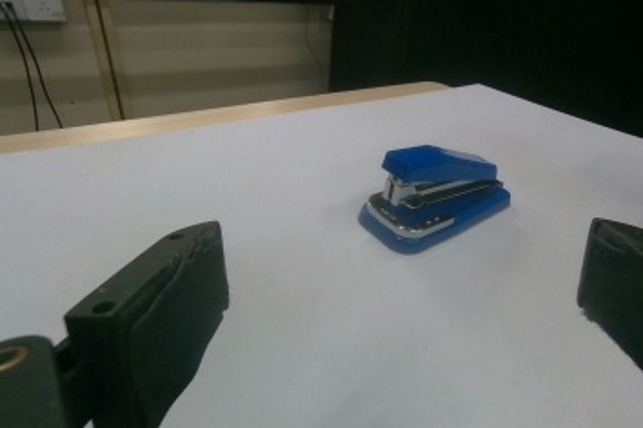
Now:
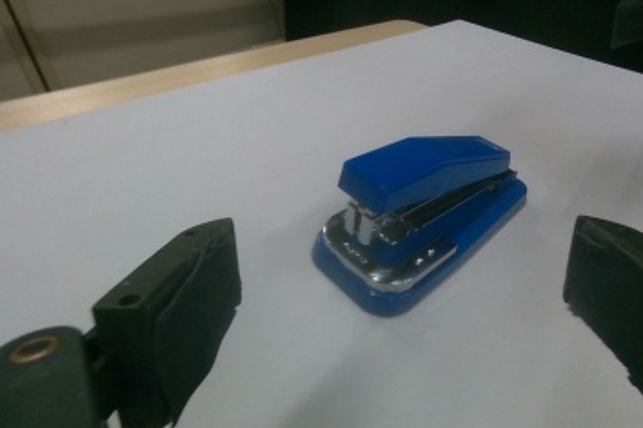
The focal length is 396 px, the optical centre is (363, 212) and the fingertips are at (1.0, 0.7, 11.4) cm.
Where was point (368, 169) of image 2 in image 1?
[400, 156]
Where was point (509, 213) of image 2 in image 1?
[495, 208]
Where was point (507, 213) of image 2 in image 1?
[493, 207]
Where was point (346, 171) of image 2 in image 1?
[387, 158]
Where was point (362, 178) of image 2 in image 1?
[396, 161]
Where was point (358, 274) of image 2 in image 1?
[389, 226]
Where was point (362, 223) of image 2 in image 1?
[394, 192]
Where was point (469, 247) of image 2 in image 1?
[464, 223]
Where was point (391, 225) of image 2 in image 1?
[412, 199]
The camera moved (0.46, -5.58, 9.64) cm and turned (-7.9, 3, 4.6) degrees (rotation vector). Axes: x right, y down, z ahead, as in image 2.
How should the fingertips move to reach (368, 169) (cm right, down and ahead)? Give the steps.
Match in image 1: (400, 156)
Lens distortion: small
Corrected for the turn = (400, 156) rotated by (7.9, -3, -4.6) degrees = (373, 97)
Parallax in y = 97 - 169 = -72 px
Pixels from centre = 97 - 212 = -115 px
Depth = (focal length * move down - pixels from centre * move ahead) / parallax = (396 * (-5.58) - (-115) * 9.64) / (-72) = (-2209.68 - (-1108.6)) / (-72) = -1101.08 / (-72) = 15.3 cm
Right of the camera = (x - centre x) * depth / focal length = (368 - 363) * 15.3 / 396 = 0.2 cm
Down from the camera = (y - centre y) * depth / focal length = (169 - 212) * 15.3 / 396 = -1.7 cm
Offset = (right, down, depth) - fingertips = (0.2, -1.7, 15.3) - (1.0, 0.7, 11.4) = (-0.8, -2.4, 3.9) cm
Between the fingers? no
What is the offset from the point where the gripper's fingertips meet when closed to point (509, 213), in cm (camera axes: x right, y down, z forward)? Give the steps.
Match in image 1: (495, 208)
Lens distortion: small
Corrected for the turn = (495, 208) rotated by (7.9, -3, -4.6) degrees = (471, 144)
Parallax in y = 144 - 213 = -69 px
Pixels from centre = 144 - 212 = -68 px
Depth = (focal length * move down - pixels from centre * move ahead) / parallax = (396 * (-5.58) - (-68) * 9.64) / (-69) = (-2209.68 - (-655.52)) / (-69) = -1554.16 / (-69) = 22.5 cm
Right of the camera = (x - centre x) * depth / focal length = (509 - 363) * 22.5 / 396 = 8.3 cm
Down from the camera = (y - centre y) * depth / focal length = (213 - 212) * 22.5 / 396 = 0.1 cm
Offset = (right, down, depth) - fingertips = (8.3, 0.1, 22.5) - (1.0, 0.7, 11.4) = (7.3, -0.6, 11.1) cm
Between the fingers? no
